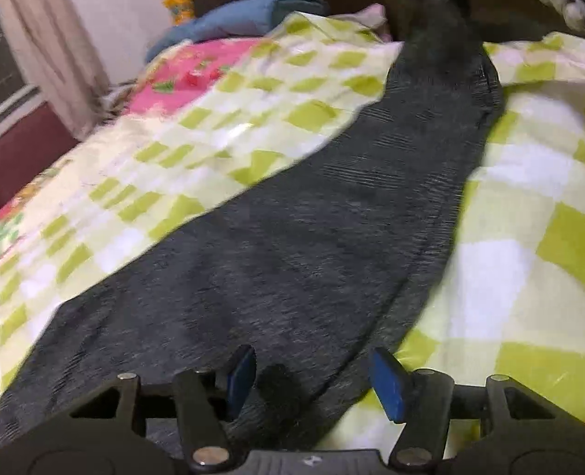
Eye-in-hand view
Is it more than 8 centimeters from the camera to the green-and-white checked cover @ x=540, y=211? Yes
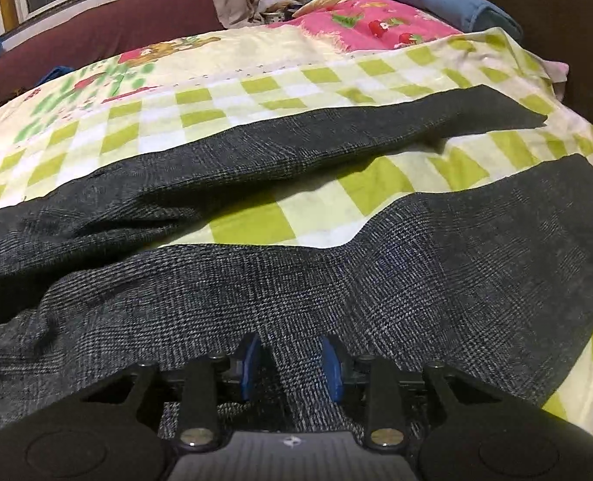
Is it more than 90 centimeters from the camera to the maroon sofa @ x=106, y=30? Yes
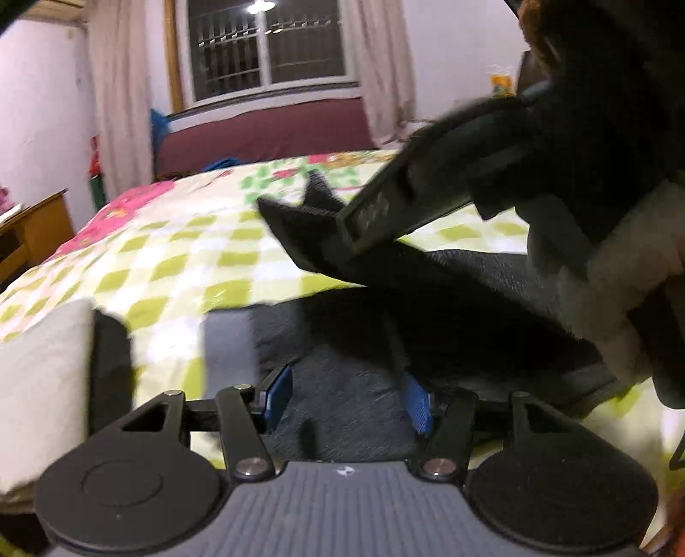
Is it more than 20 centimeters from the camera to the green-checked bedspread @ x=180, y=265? Yes
